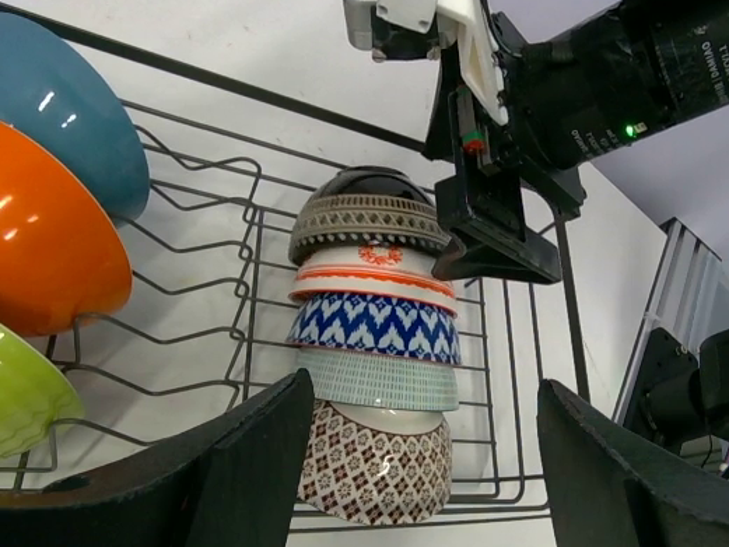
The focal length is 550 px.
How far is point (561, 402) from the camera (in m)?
0.122
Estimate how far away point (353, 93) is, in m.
0.523
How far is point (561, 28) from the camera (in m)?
0.602
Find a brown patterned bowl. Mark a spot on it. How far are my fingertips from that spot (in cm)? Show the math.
Where the fingertips would meet: at (423, 389), depth ≈ 14.9 cm
Brown patterned bowl: at (368, 474), depth ≈ 29.4 cm
Forward = object depth − fingertip depth = 29.4 − 14.9 = 14.5 cm
Right of the fingertips ≈ -3.5 cm
Down from the fingertips ≈ 6.3 cm
Total distance = √(forward² + right² + down²) = √(14.5² + (-3.5)² + 6.3²) = 16.2 cm
